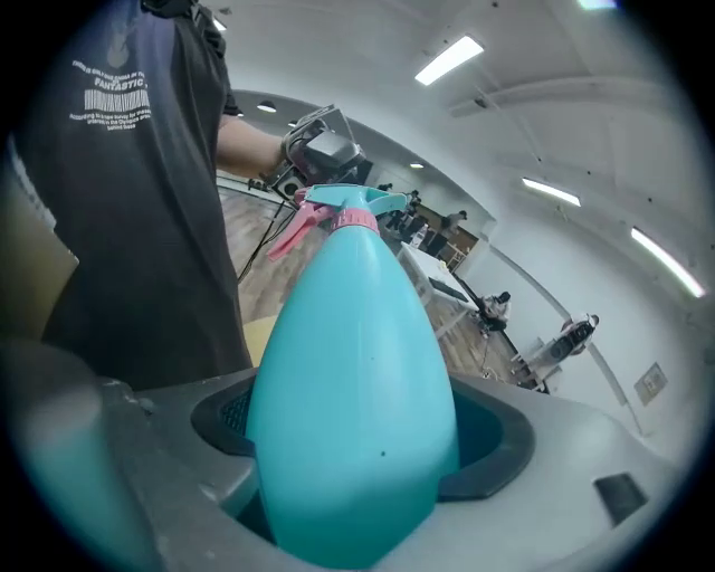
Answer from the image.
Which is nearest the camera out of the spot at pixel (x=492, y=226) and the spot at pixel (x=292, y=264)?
The spot at pixel (x=292, y=264)
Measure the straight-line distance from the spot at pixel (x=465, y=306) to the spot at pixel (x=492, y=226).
5.47 m
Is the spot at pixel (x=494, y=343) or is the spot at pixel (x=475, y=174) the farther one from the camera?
The spot at pixel (x=475, y=174)
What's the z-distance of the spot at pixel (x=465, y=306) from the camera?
1.46 m
